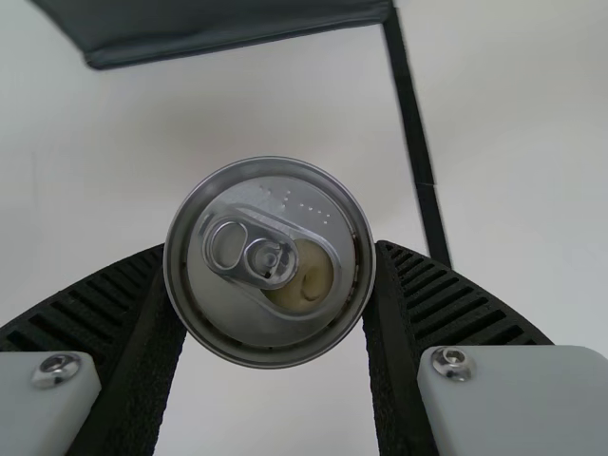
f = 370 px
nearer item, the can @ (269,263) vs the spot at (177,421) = can @ (269,263)
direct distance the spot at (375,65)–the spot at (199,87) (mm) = 166
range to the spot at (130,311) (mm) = 86
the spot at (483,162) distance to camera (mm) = 328
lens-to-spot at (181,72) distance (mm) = 353
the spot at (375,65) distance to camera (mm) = 346
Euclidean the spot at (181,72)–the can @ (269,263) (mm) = 322
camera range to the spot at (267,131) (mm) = 341
